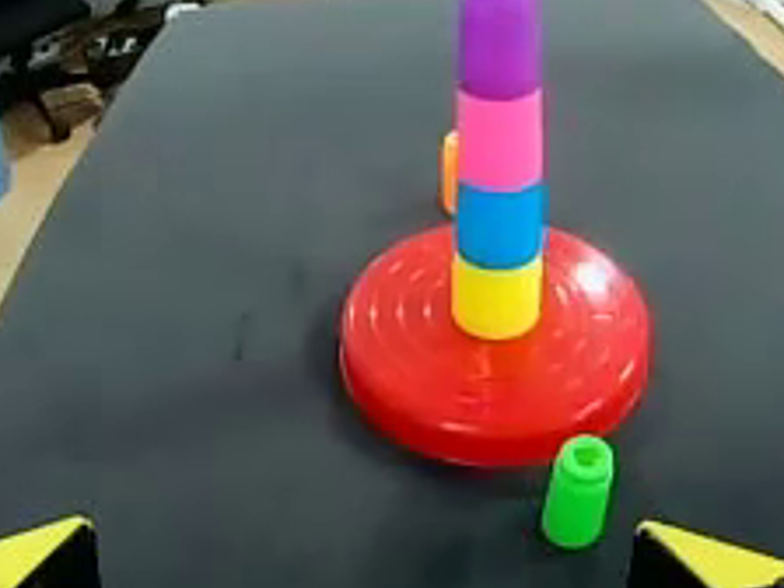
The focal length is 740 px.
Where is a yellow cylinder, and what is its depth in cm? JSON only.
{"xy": [491, 302], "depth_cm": 36.8}
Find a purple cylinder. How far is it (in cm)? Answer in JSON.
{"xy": [502, 36], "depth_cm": 28.9}
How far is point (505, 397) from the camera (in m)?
0.350
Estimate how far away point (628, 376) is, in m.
0.354
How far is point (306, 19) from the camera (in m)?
0.880
